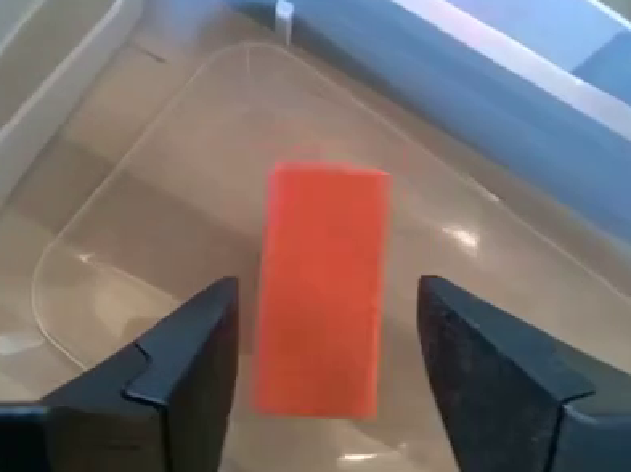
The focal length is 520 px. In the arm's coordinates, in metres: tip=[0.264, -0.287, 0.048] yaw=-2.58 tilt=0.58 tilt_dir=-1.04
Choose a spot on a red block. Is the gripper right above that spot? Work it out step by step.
Red block: pixel (320, 305)
Where the gripper would land: (335, 297)
Offset right in the image ≈ -0.003 m
Offset up in the image ≈ -0.001 m
Image right, in the arm's axes = (cos(yaw), sin(yaw)) = (cos(-2.58), sin(-2.58)) = (-0.846, -0.533)
Image up, in the arm's axes = (-sin(yaw), cos(yaw)) = (0.533, -0.846)
Move = offset right * image right + offset up * image up = -0.003 * (-0.846, -0.533) + (-0.001) * (0.533, -0.846) = (0.002, 0.002) m
New position = tip + move = (0.264, -0.287) + (0.002, 0.002) = (0.266, -0.285) m
Length of the move = sqrt(0.002^2 + 0.002^2) = 0.003 m
Lined up (within 0.02 m)? 0.003 < 0.02, so yes
